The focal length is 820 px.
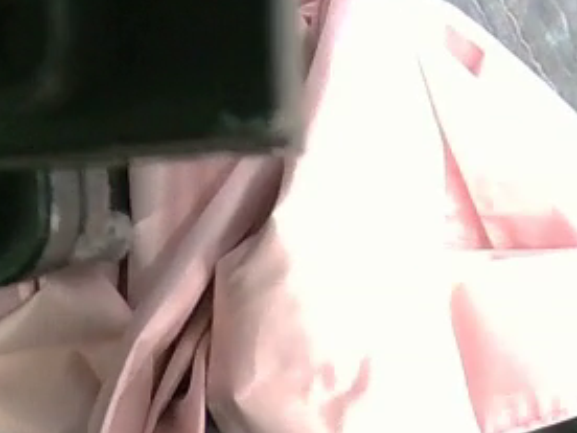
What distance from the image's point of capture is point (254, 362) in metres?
0.103

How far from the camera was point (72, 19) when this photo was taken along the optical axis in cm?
3.2

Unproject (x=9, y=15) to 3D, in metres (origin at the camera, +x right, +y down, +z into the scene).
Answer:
(-0.011, -0.008, 0.032)

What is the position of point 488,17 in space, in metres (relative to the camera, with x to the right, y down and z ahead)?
(0.050, -0.050, 0.230)

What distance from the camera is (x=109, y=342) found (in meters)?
0.109

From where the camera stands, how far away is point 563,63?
246mm

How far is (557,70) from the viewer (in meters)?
0.245

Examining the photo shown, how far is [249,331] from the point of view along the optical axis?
10.4cm

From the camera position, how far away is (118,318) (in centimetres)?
10.8

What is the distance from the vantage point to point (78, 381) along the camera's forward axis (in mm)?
110

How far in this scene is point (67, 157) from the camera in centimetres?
3.6

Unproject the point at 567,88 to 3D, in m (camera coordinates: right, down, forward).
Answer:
(0.075, -0.034, 0.247)

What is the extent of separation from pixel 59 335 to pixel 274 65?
84 mm
